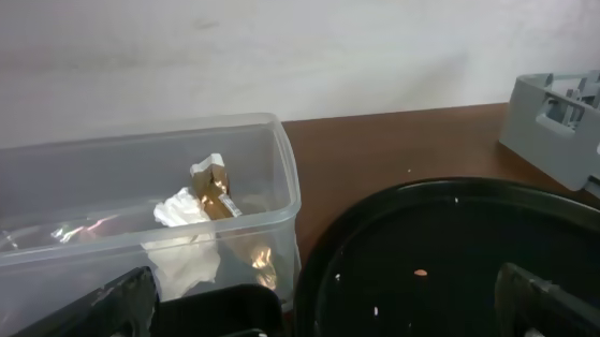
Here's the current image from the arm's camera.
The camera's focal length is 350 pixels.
Q1. Estimate the straight-line distance from the gripper tips to the tub at <134, 191>. Reply in plain English.
A1. 0.365m.

